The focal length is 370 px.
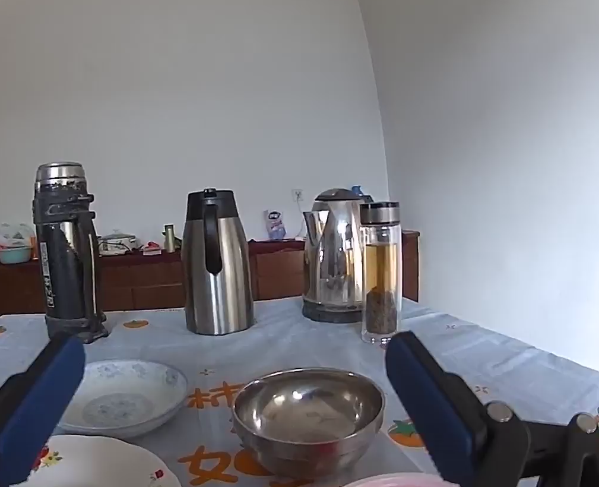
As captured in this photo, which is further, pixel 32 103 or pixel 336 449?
pixel 32 103

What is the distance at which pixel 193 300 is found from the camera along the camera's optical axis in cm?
62.7

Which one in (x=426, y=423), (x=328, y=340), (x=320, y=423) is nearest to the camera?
(x=426, y=423)

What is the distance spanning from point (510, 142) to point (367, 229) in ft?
5.118

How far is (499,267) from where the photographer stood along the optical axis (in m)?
1.812

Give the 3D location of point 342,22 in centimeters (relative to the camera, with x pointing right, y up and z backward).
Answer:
(45.8, 191.1, -277.0)

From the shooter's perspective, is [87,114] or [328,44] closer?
[87,114]

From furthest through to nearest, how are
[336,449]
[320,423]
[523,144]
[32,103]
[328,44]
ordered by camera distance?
[328,44] → [32,103] → [523,144] → [320,423] → [336,449]

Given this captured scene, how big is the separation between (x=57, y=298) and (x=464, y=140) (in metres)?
2.161

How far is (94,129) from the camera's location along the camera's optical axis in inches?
91.53

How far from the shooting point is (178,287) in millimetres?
2191

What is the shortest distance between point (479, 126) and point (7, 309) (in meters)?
3.219

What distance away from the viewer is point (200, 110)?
2528 millimetres

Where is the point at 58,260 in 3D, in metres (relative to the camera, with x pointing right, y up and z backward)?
(-0.409, -0.033, -0.525)

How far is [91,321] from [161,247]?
6.435 feet

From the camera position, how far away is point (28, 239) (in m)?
2.158

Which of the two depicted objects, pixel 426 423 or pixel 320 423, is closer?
pixel 426 423

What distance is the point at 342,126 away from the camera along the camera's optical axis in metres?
2.818

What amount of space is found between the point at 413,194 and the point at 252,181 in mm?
1205

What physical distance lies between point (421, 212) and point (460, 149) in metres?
0.601

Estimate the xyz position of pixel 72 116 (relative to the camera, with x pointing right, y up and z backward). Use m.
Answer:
(-1.708, 0.982, -2.267)

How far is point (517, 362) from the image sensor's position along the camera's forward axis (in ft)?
1.352

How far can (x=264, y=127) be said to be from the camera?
2.660 metres
